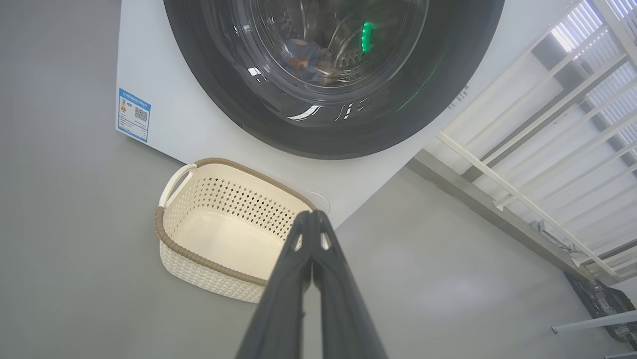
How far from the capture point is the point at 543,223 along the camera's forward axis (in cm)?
160.4

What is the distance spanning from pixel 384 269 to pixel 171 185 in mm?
609

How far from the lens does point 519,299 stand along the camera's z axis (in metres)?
1.05

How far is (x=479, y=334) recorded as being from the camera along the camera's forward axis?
2.465 ft

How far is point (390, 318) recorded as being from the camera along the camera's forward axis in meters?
0.61

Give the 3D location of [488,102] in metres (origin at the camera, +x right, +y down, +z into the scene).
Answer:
(0.905, -0.384, 1.256)

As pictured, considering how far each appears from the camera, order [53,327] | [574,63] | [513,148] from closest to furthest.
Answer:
[53,327], [574,63], [513,148]

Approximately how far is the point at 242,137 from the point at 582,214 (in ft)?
7.16

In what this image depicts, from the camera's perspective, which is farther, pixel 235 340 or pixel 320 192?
pixel 320 192

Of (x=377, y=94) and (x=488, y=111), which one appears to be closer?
(x=377, y=94)

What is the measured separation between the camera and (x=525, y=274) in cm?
126.2

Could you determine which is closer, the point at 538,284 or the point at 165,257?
the point at 165,257

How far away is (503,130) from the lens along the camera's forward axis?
1.34 meters

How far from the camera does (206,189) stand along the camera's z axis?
0.51 m

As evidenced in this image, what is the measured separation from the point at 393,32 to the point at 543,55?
1250mm

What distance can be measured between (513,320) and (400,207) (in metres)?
0.61

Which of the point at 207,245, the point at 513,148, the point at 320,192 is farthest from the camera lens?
the point at 513,148

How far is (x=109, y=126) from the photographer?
0.55 m

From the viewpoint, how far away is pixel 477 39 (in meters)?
0.32

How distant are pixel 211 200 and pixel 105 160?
9.31 inches

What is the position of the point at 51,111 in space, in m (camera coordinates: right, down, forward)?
(-0.587, -0.141, 0.499)

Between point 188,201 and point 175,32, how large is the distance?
29.7 centimetres

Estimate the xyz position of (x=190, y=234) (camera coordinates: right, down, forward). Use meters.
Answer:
(-0.259, 0.121, 0.490)
